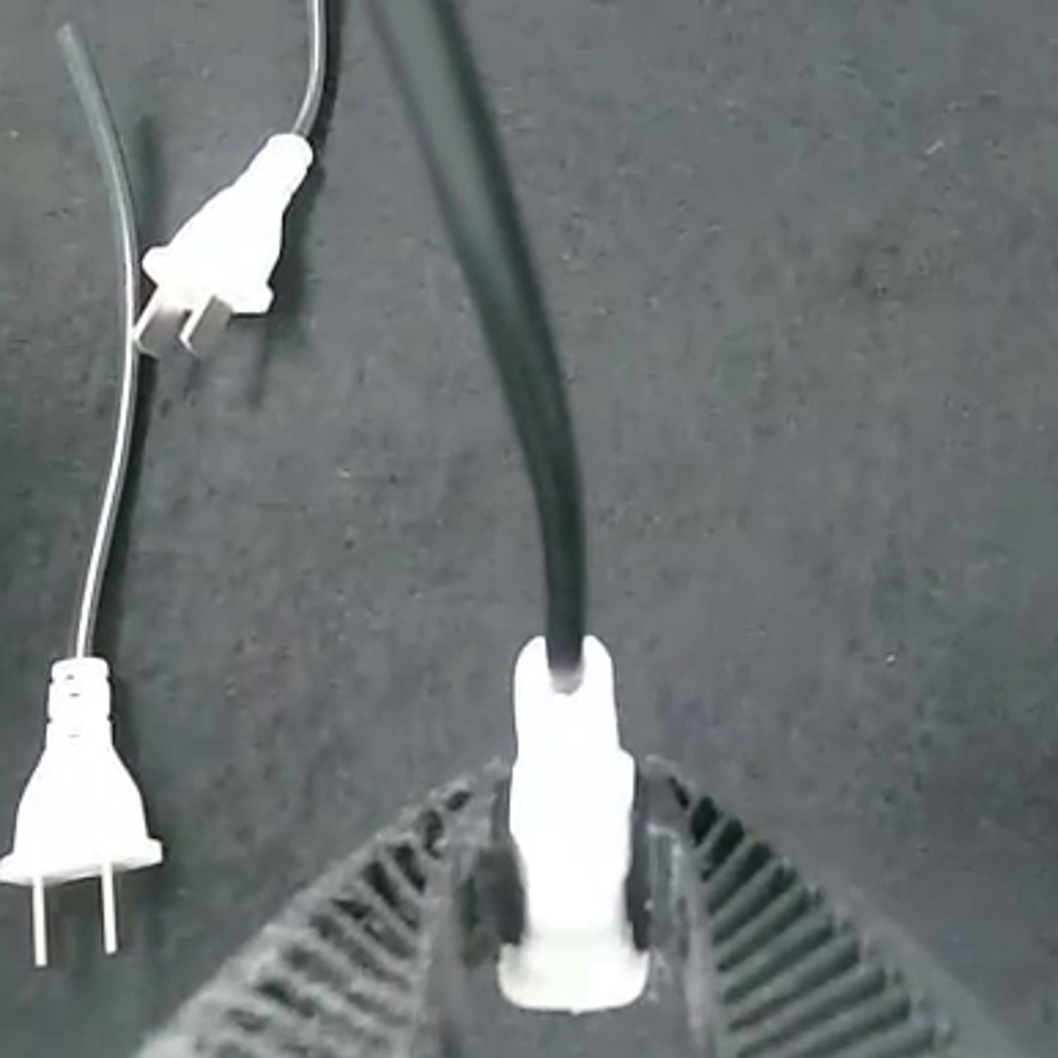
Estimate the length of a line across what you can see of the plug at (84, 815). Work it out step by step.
True size ≈ 2.2 cm
Edges: (22, 798), (149, 833)
Size in the image = sqrt((149 - 22)^2 + (833 - 798)^2) = 132 px
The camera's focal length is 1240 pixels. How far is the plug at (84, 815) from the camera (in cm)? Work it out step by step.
Depth = focal length * true size / size in the image = 1240 * 2.2 / 132 = 20.7 cm
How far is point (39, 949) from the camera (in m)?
0.212
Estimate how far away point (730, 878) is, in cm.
11.1
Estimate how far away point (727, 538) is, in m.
0.222
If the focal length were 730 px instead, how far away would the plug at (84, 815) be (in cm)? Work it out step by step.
Depth = focal length * true size / size in the image = 730 * 2.2 / 132 = 12.2 cm
